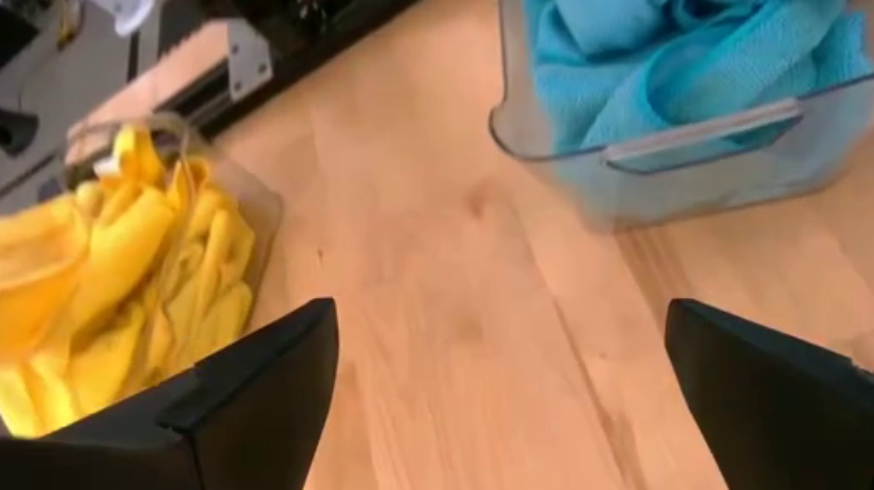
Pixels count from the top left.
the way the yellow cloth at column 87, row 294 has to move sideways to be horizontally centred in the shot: right.
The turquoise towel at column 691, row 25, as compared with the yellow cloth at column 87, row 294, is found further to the right in the image.
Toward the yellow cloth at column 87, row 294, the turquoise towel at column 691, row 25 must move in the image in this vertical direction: down.
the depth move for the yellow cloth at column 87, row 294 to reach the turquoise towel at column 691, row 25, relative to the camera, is closer
